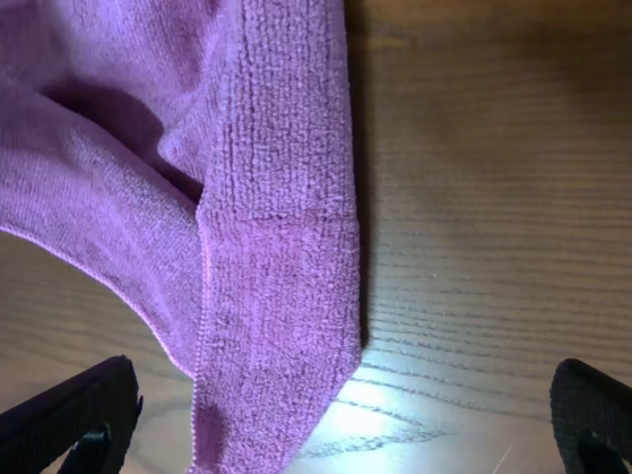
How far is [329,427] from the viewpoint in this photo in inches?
8.80

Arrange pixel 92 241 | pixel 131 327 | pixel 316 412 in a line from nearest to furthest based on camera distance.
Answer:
pixel 316 412 → pixel 92 241 → pixel 131 327

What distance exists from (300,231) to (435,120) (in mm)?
75

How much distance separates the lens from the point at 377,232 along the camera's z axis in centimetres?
19.8

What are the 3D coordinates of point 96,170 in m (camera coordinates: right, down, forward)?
(-0.106, -0.032, 0.211)

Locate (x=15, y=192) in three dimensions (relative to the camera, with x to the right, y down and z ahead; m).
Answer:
(-0.152, -0.022, 0.223)

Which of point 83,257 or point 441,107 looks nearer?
point 441,107

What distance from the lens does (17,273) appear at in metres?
0.27

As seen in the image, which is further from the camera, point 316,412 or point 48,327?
point 48,327

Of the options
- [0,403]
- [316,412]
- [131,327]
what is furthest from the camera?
[0,403]

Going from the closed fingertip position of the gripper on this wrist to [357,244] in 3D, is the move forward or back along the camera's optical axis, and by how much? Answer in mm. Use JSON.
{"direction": "forward", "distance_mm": 92}

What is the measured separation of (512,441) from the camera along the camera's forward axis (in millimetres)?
194

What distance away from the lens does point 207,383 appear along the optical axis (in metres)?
0.22

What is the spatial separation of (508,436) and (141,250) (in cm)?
20.1

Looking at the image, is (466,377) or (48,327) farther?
(48,327)

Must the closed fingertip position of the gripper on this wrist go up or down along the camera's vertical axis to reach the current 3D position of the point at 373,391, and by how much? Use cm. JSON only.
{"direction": "down", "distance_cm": 4.3}

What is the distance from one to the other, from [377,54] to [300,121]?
47 mm

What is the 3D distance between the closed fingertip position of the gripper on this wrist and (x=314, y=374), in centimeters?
10.8

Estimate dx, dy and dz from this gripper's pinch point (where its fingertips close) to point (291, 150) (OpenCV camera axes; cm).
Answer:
(-1.5, -7.0, 8.2)

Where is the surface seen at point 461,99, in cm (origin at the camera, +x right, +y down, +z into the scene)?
(6.2, -5.8, 17.7)

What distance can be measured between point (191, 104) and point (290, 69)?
5.8 cm

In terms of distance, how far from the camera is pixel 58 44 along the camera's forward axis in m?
0.22

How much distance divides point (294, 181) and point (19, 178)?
145mm

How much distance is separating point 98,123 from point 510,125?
202 mm

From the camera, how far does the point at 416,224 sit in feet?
0.63

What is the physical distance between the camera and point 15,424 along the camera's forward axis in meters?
0.07

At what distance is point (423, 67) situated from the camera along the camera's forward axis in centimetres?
17.9
